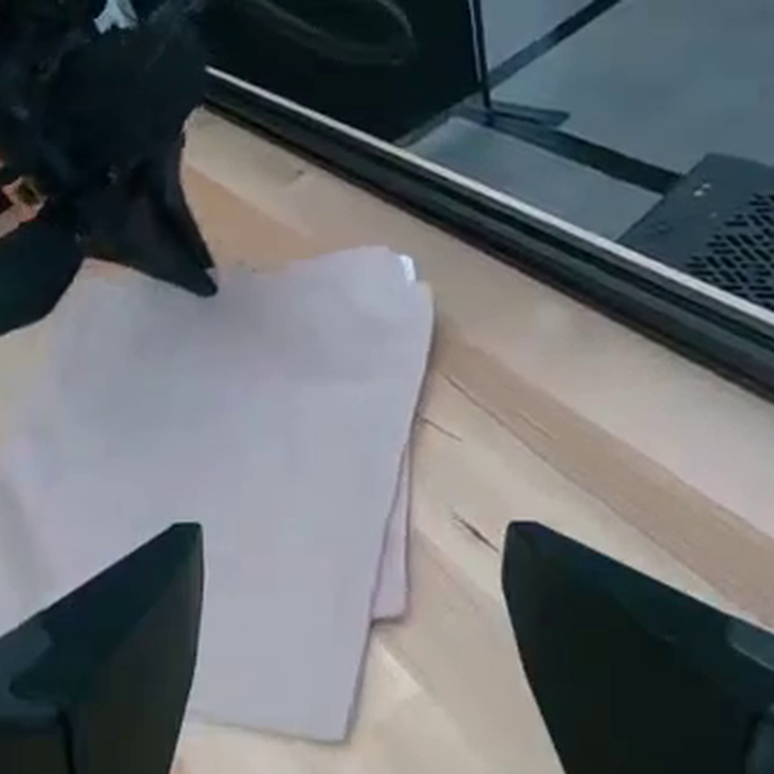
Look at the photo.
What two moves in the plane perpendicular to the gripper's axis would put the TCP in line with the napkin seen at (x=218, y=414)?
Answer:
4.4 cm left, 8.0 cm down.
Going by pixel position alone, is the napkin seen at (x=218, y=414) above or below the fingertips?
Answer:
Above.
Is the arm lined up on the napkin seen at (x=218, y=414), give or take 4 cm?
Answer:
No.
